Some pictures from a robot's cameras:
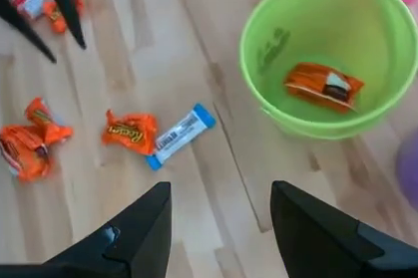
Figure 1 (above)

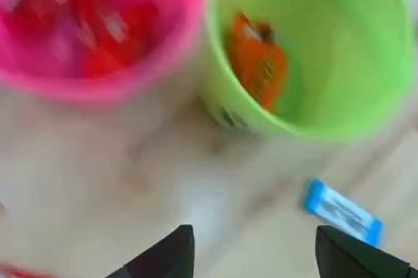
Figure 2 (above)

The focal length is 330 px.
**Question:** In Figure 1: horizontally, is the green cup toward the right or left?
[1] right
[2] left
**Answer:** 1

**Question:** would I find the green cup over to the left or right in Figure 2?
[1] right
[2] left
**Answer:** 1

